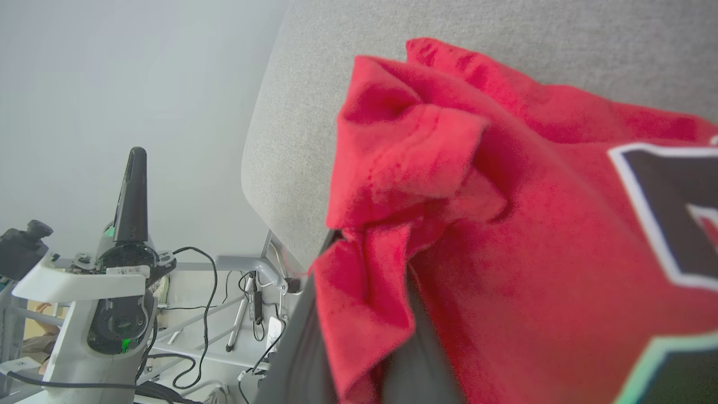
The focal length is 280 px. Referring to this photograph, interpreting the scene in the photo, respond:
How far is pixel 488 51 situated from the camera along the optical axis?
0.17 meters

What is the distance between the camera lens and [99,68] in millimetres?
525

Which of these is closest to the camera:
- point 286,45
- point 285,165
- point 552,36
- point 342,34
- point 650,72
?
point 650,72

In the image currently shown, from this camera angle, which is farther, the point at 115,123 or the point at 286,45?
the point at 115,123

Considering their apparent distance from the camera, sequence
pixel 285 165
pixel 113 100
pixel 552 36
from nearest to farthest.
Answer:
pixel 552 36, pixel 285 165, pixel 113 100

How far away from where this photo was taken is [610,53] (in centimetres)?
12.6

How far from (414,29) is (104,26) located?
612 mm

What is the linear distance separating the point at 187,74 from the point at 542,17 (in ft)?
2.18

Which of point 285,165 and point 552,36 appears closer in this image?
point 552,36

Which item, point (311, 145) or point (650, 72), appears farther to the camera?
point (311, 145)

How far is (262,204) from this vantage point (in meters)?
0.43

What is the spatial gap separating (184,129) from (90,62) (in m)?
0.20

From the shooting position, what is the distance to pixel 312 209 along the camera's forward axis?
12.22 inches

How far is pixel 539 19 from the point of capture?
0.15 metres

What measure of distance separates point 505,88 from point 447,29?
88 millimetres

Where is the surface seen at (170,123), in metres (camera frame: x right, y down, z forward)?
(-0.438, -0.177, 0.638)

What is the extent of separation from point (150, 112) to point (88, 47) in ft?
0.50

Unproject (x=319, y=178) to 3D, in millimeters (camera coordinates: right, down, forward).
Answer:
(-41, -23, 303)

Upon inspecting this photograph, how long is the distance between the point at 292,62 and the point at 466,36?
0.963 feet

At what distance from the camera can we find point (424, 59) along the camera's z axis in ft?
0.53

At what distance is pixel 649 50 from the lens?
0.12 meters

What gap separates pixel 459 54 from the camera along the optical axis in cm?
15.5

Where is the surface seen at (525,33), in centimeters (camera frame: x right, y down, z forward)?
(9.9, -9.8, 15.8)
